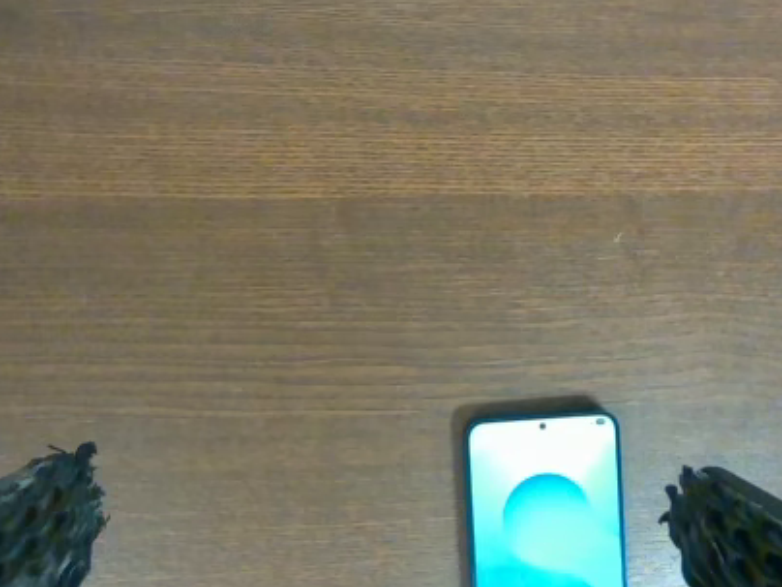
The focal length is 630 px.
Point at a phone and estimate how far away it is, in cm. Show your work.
Location: (544, 514)
Edge pixels: (469, 522), (622, 514)
Apparent span = √((622 − 469)² + (522 − 514)²) = 153 px
Real span ≈ 7.4 cm
Depth = focal length × real span ÷ apparent span = 630 × 7.4 ÷ 153 = 30.5 cm
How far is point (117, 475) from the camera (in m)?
0.293
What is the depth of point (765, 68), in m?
0.325
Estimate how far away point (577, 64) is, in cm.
31.6
